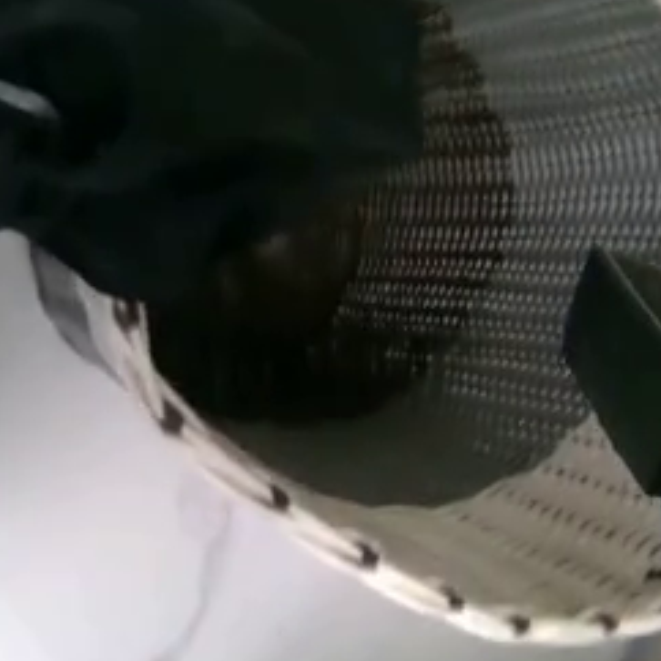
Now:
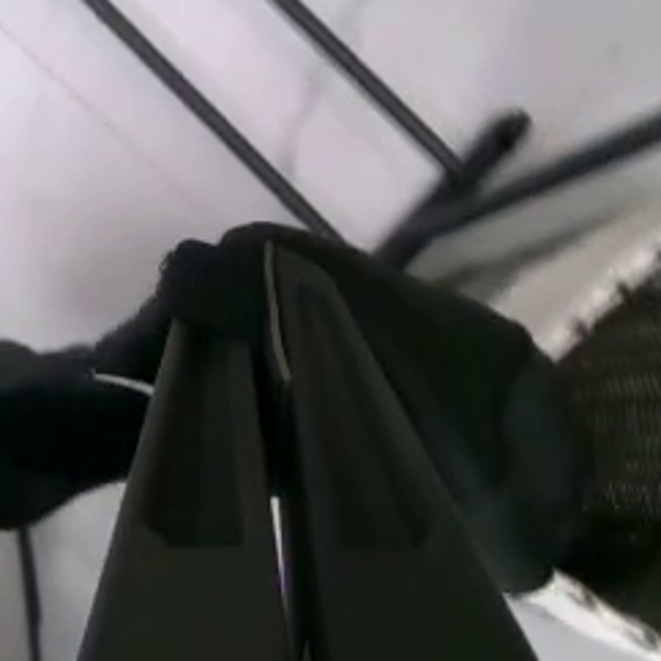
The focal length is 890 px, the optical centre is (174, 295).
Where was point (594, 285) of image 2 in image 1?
out of view
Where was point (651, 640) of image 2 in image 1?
[369, 549]
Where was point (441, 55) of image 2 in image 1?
out of view
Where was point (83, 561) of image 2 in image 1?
out of view
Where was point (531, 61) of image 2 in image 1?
out of view
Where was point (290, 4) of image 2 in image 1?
out of view
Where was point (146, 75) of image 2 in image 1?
out of view
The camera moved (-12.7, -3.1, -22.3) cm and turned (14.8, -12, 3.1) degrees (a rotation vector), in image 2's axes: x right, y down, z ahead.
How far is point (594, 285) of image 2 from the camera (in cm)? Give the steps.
Same point in image 1: out of view, so can't triangulate
Estimated depth: about 51.0 cm
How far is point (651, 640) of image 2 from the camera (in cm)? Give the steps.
Same point in image 1: (369, 549)
Lens distortion: too large to triangulate
Estimated depth: about 48.4 cm
